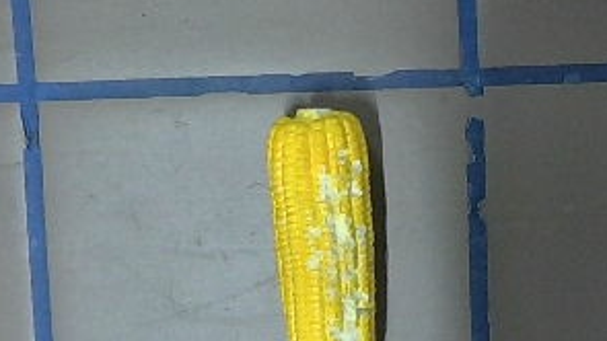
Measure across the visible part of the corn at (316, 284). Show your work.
True size ≈ 4.7 cm
Edges: (281, 287), (373, 280)
Size in pixels = sqrt((373 - 281)^2 + (287 - 280)^2) = 92 px
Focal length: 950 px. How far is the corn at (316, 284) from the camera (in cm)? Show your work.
Depth = focal length * true size / size in pixels = 950 * 4.7 / 92 = 48.5 cm
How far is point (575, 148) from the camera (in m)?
0.513
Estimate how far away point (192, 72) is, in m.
0.516
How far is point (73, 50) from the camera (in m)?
0.517
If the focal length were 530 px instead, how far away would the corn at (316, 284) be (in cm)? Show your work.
Depth = focal length * true size / size in pixels = 530 * 4.7 / 92 = 27.1 cm
